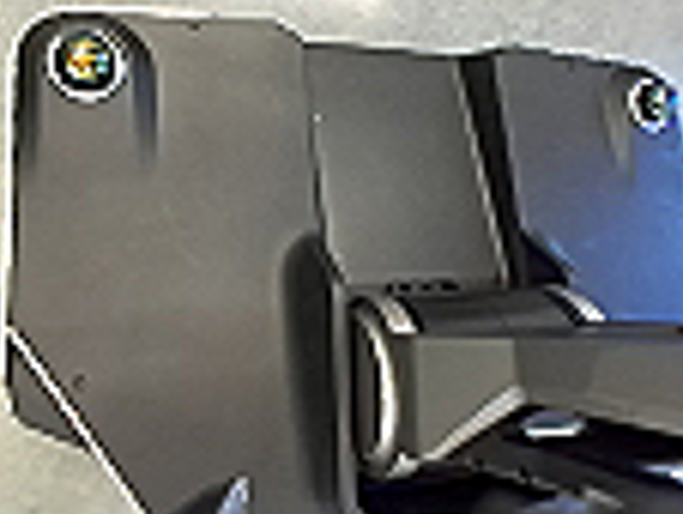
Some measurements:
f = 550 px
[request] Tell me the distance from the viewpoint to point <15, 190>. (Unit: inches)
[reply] about 14.8 inches
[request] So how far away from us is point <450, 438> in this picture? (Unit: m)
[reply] about 0.315 metres
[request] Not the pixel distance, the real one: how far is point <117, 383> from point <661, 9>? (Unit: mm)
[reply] about 1138 millimetres
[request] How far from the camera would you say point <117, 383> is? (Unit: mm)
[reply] about 375 millimetres
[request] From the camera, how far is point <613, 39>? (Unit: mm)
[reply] about 993 millimetres
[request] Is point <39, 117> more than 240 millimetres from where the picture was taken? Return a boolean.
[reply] true
